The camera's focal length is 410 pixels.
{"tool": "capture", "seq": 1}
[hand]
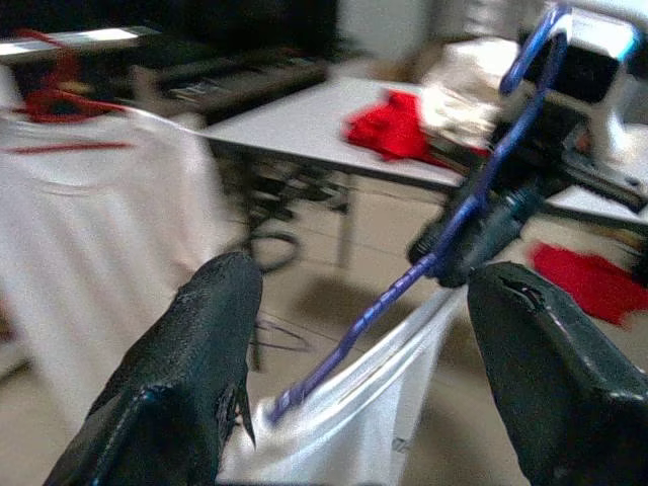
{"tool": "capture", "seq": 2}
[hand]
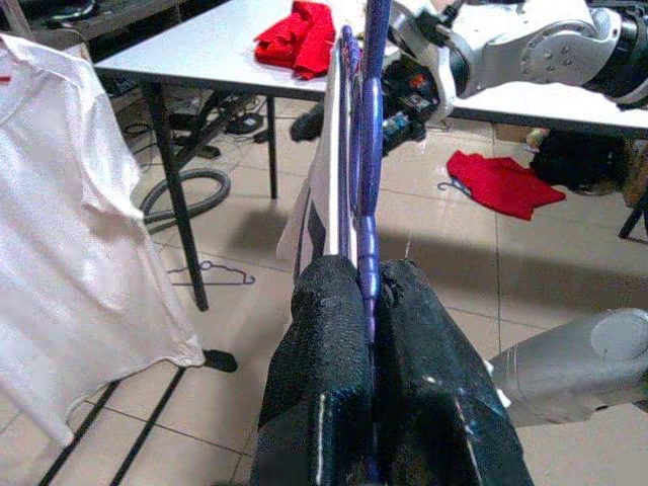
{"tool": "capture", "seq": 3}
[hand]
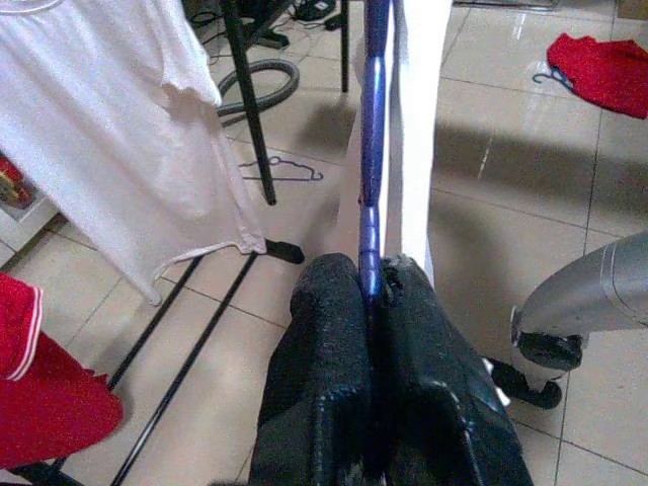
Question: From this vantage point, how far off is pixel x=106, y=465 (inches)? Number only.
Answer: 33.6

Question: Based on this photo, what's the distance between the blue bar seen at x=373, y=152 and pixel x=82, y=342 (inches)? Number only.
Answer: 46.0

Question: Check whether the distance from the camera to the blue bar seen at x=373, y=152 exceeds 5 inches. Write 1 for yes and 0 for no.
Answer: 0

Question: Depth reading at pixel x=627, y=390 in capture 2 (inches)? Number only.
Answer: 15.8

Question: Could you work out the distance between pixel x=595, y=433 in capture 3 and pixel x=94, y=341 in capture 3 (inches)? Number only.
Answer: 45.6

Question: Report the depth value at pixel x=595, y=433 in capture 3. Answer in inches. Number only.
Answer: 32.2

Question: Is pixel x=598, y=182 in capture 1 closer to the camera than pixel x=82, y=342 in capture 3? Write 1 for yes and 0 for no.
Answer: 1

